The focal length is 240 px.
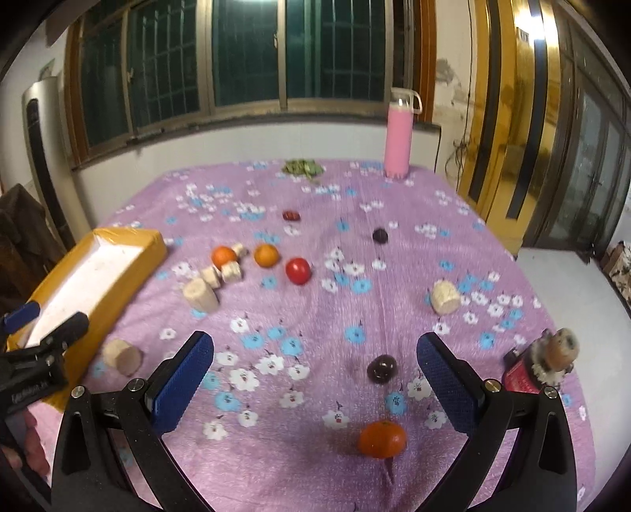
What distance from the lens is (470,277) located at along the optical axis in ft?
0.95

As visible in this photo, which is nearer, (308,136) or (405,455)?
(405,455)

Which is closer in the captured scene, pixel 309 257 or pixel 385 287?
pixel 385 287

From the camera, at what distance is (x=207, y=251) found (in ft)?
1.11

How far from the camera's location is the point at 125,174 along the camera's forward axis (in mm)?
1244

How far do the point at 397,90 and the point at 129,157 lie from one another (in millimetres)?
1652

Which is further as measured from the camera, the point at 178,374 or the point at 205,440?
the point at 205,440

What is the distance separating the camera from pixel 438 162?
123.6cm

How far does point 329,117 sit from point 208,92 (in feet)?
2.49

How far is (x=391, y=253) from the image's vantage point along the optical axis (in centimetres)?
33.2

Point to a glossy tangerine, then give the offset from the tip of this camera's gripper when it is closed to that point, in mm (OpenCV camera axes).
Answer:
(381,439), offset (45, 83, -2)

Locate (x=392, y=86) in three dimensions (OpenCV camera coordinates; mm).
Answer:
(457, -1013, 1071)

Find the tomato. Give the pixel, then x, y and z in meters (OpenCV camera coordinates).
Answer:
[298, 271], at (-0.017, 0.010, 0.276)

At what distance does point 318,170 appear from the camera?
593 millimetres

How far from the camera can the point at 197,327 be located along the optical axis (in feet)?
0.77

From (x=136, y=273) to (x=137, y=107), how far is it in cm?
170.4

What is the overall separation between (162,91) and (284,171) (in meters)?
1.45

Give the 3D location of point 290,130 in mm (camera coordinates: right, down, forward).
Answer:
(-125, -716, 1167)

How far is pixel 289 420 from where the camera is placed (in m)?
0.16
